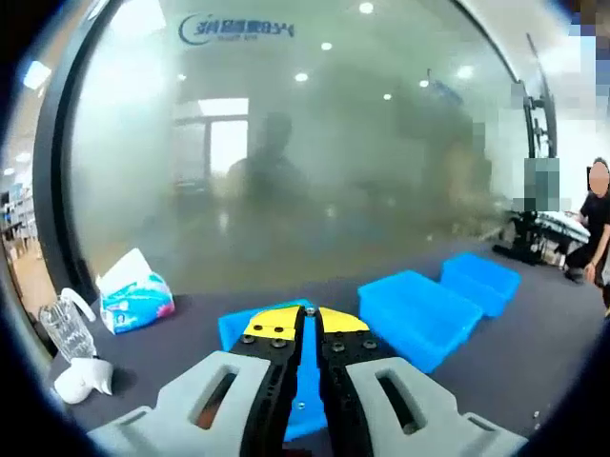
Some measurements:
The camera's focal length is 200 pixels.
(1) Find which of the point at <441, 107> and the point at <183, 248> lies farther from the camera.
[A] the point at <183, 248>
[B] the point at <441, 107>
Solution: B
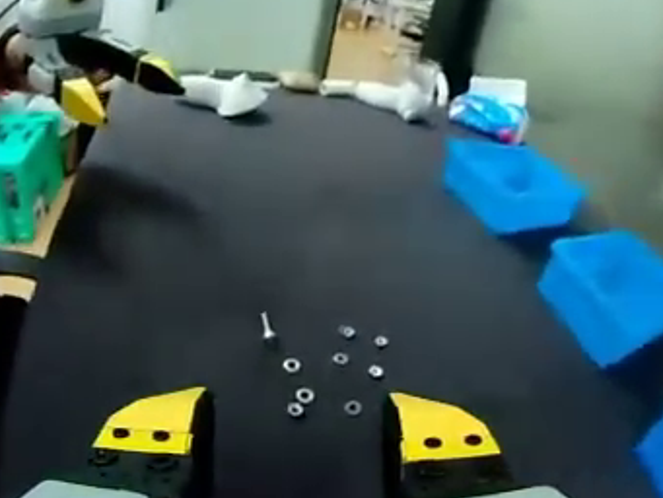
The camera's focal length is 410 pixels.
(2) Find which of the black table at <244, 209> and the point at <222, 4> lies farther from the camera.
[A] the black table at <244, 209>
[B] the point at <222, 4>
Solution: B
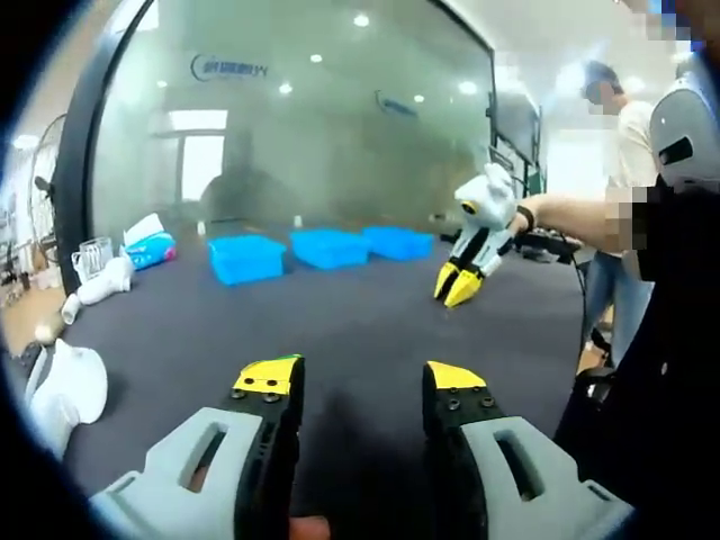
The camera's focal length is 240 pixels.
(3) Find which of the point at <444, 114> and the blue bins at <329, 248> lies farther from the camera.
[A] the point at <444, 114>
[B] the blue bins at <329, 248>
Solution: A
